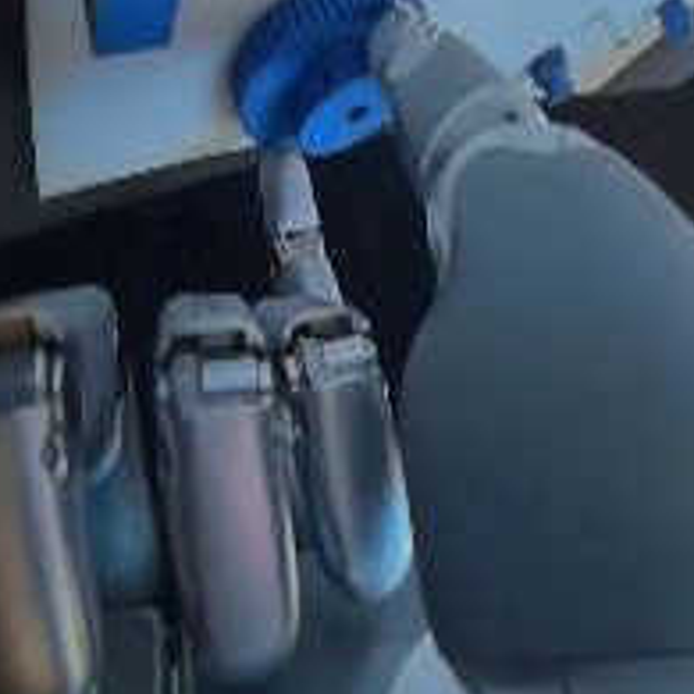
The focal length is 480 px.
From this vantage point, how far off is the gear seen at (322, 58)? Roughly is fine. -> 11 cm
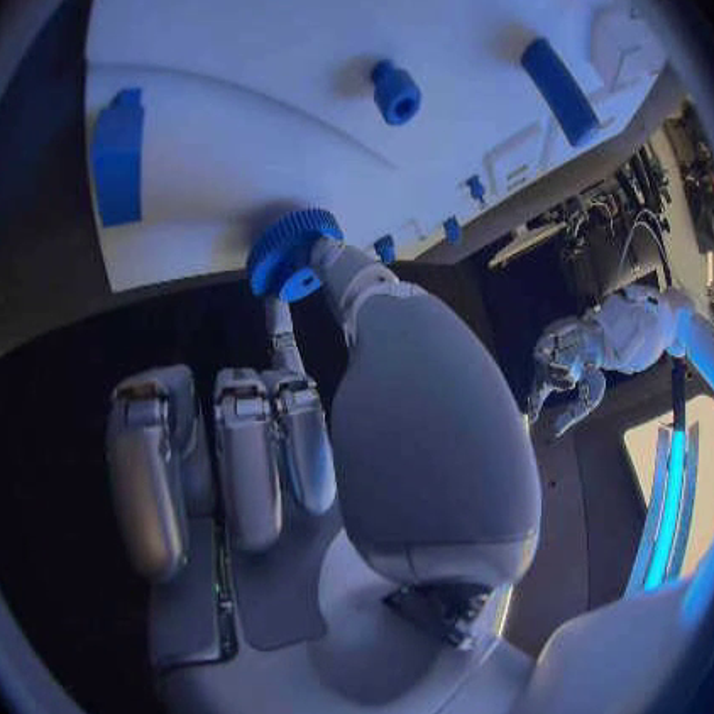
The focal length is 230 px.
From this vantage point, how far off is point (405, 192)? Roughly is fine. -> 15 cm
